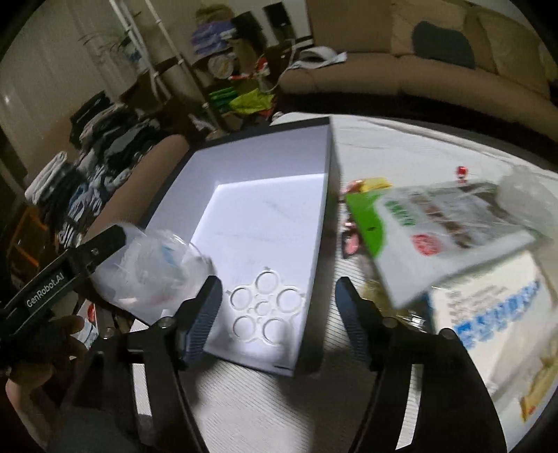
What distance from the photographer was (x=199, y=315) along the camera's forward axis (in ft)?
0.269

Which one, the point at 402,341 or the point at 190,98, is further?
the point at 190,98

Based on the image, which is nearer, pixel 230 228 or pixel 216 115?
pixel 230 228

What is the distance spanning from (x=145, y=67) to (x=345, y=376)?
1.494 metres

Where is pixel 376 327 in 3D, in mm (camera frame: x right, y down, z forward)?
(40, 41, 72)

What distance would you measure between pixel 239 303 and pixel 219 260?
9.0 cm

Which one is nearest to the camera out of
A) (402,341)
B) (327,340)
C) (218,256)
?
(402,341)

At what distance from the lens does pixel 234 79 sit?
1.193 meters

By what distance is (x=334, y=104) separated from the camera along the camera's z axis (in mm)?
927

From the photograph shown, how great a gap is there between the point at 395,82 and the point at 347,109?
0.293 m

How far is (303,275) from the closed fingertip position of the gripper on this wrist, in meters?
0.166

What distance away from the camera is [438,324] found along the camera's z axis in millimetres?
112

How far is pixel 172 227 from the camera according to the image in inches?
14.51

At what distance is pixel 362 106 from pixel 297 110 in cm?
37.2

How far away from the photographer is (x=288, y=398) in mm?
191

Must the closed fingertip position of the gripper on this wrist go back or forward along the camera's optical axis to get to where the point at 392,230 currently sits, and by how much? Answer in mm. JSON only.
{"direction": "forward", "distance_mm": 63}

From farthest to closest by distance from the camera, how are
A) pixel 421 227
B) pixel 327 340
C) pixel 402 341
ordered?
1. pixel 327 340
2. pixel 421 227
3. pixel 402 341

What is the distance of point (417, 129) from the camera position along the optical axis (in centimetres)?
37.1

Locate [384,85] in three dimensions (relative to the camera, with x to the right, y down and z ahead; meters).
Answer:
(0.474, -0.612, 0.719)

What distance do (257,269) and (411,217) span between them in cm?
22.3

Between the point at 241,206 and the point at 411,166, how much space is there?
1.092ft

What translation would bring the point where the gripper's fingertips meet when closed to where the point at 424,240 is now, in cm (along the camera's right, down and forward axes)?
(13.0, -2.2, 2.9)

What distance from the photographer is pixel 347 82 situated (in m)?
0.797

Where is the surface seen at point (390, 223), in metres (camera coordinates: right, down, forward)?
(0.118, -0.001, 0.203)

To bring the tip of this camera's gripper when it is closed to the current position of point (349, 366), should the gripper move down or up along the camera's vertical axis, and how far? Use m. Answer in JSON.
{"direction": "down", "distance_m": 0.124}

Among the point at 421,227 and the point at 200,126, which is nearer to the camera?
the point at 421,227

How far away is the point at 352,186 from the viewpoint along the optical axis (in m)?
0.323
